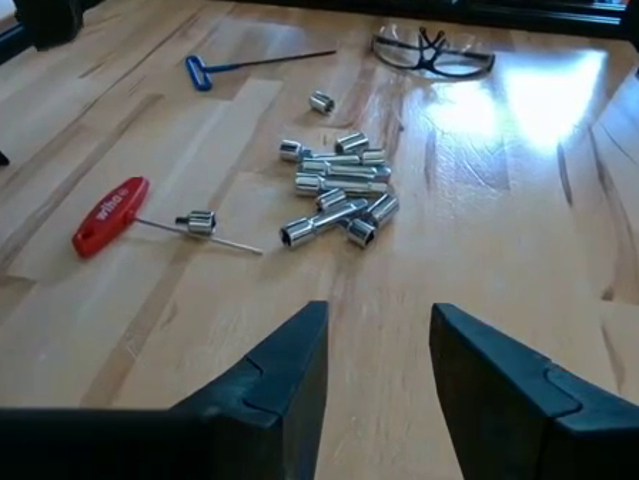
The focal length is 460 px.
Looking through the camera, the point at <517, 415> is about 64 mm away.
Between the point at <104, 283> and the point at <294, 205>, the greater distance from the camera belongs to the point at <294, 205>.
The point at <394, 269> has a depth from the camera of 308 mm.
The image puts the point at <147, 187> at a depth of 357 mm.
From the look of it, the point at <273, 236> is 327 mm from the camera.
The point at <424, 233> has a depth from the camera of 332 mm.
